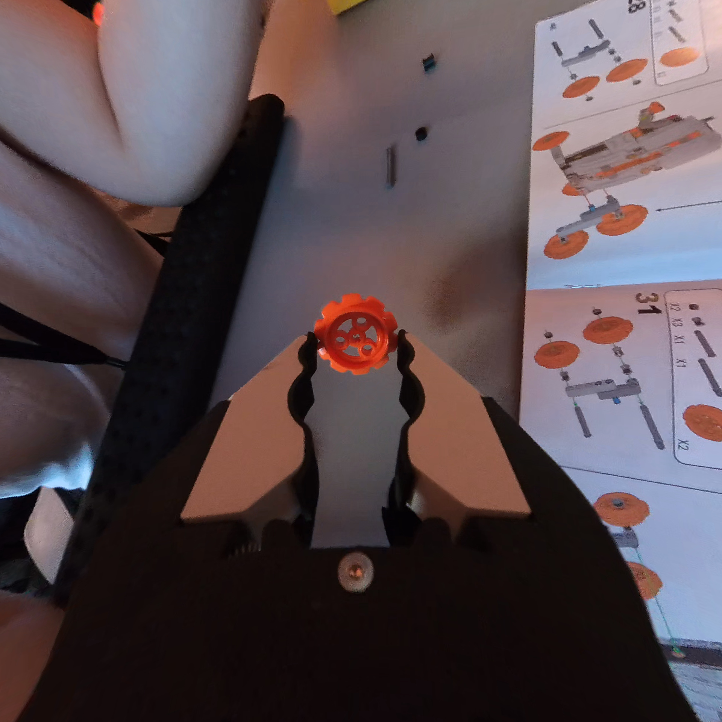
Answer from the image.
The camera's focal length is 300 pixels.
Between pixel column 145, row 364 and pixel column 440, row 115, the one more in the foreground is pixel column 440, row 115.
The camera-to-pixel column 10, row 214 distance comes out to 227 mm.
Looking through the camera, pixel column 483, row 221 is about 176 mm away.
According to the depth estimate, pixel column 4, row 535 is 1261 mm from the camera.
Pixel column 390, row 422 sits 170 mm from the camera.
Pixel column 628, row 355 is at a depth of 126 mm.
